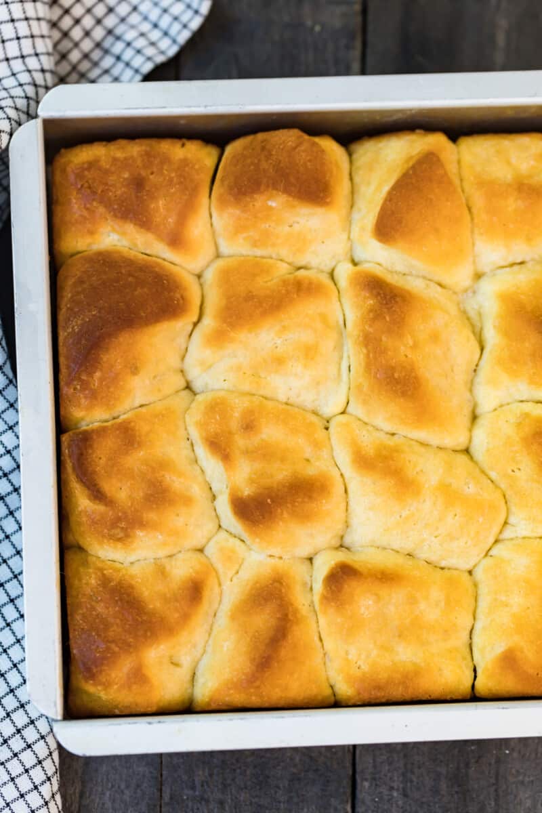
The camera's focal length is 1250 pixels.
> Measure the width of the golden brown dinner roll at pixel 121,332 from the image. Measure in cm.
Close to 5.0 centimetres.
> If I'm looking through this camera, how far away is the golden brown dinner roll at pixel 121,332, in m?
About 0.472 metres from the camera.
